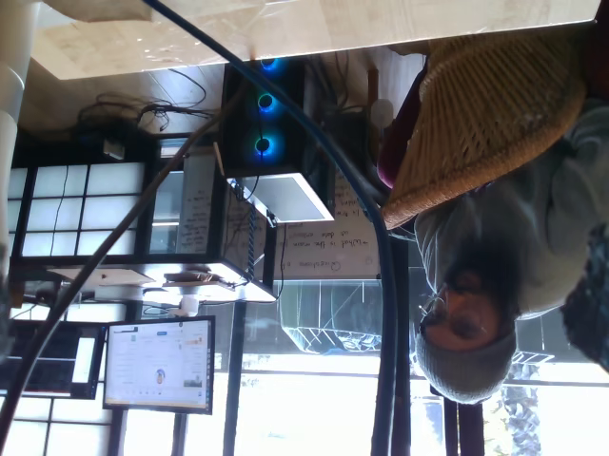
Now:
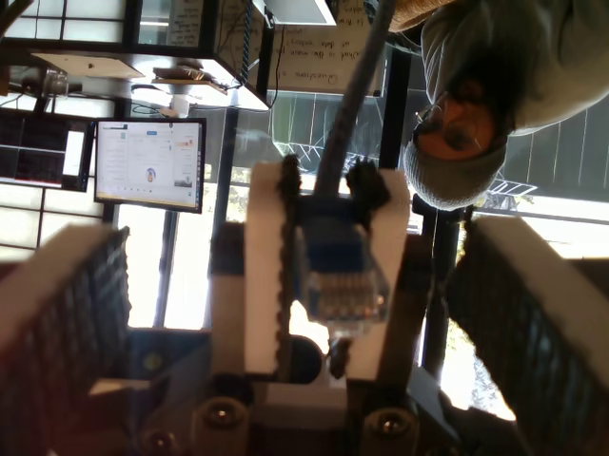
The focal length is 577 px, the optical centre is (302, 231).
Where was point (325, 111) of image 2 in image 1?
[331, 295]
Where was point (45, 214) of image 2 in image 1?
[52, 424]
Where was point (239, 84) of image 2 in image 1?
[246, 281]
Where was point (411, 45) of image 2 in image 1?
[407, 233]
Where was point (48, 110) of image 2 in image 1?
[60, 319]
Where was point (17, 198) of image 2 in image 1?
[26, 410]
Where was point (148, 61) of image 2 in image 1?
[159, 268]
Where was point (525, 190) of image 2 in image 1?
[543, 359]
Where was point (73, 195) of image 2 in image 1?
[82, 403]
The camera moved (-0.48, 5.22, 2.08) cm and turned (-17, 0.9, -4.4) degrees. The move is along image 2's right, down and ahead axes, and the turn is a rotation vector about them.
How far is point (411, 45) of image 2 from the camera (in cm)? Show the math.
Same point in image 1: (407, 233)
Lens distortion: small
Corrected for the turn = (407, 233) rotated by (17, -0.9, 4.4) degrees = (408, 65)
Shift in y = 65 - 45 = 20 px
Pixels from centre = 65 - 231 = -166 px
Depth = (focal length * move down - pixels from centre * move ahead) / shift = (577 * 5.22 - (-166) * 2.08) / 20 = (3011.94 - (-345.28)) / 20 = 3357.22 / 20 = 167.9 cm
